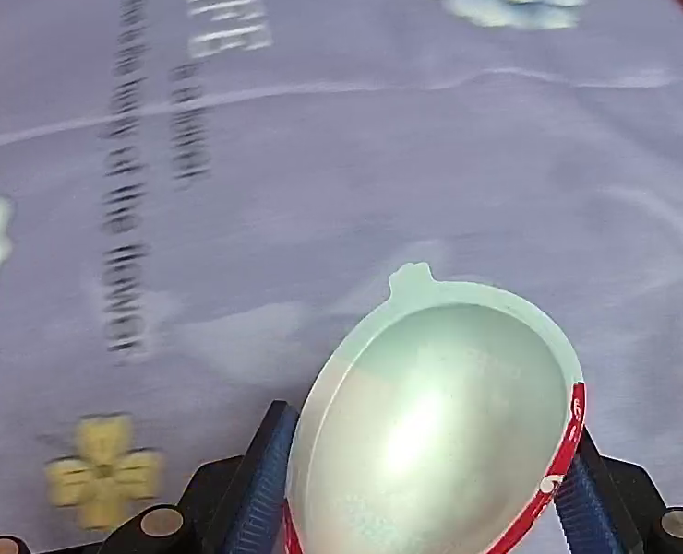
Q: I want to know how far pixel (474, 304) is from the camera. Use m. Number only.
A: 0.111
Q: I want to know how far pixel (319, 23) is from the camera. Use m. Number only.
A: 0.295
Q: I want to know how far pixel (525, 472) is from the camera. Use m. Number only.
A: 0.094
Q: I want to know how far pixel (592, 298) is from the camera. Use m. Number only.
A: 0.208
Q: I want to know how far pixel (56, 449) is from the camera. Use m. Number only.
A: 0.173
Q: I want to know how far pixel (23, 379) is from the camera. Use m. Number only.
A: 0.186
